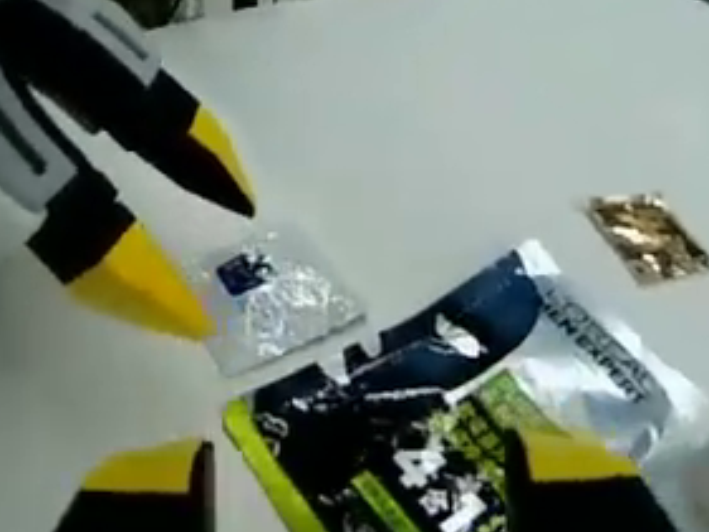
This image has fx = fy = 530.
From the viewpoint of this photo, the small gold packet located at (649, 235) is 10.2 inches away.
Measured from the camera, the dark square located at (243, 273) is 8.8 inches away.
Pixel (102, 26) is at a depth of 6.2 inches.
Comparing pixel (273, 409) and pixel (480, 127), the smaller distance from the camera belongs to pixel (273, 409).
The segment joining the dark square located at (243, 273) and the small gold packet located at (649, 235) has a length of 8.4 inches.
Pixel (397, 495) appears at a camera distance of 6.2 inches.
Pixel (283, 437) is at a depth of 6.7 inches.
